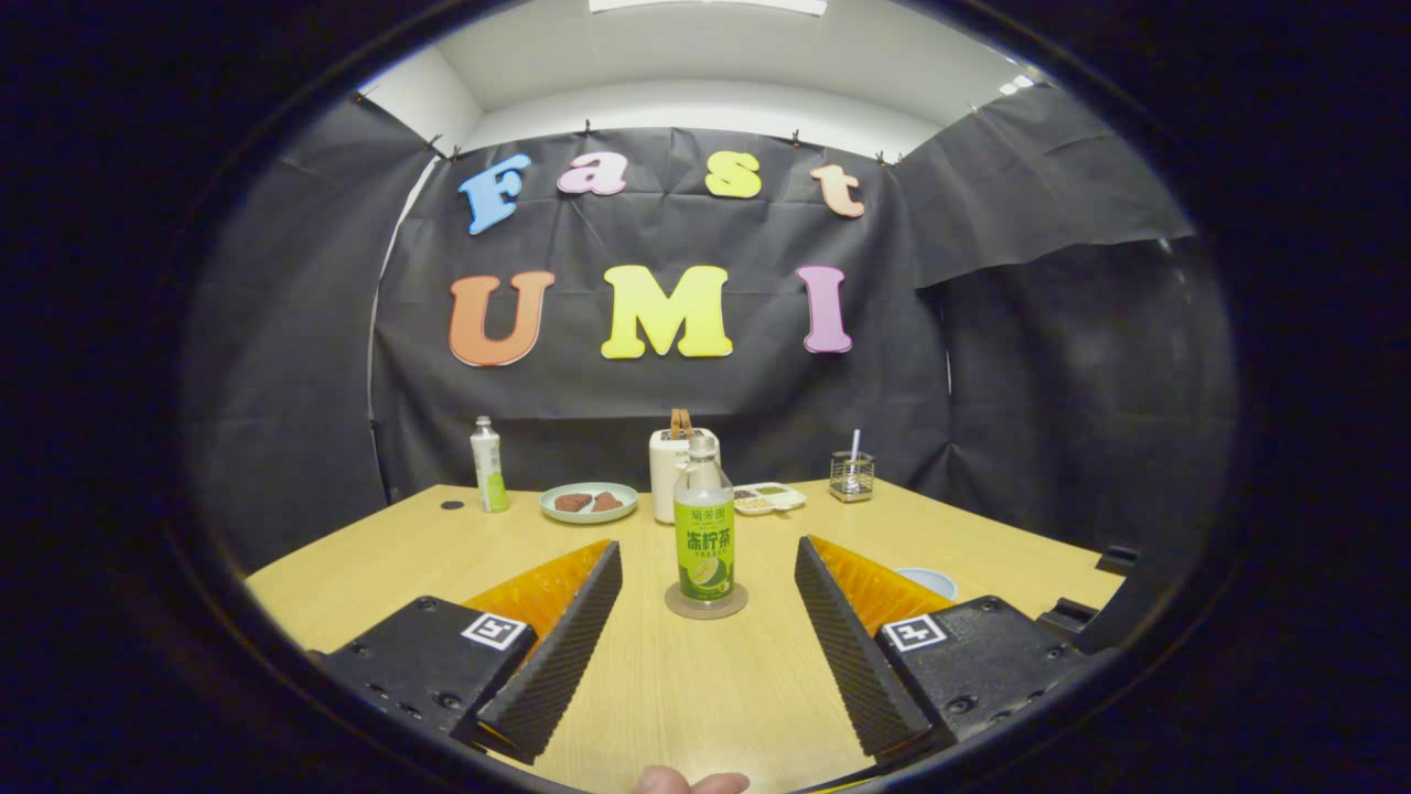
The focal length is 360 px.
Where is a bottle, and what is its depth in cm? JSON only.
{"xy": [702, 494], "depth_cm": 33.1}
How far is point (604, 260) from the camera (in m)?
0.828
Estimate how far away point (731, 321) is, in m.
0.892
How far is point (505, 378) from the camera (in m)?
0.777
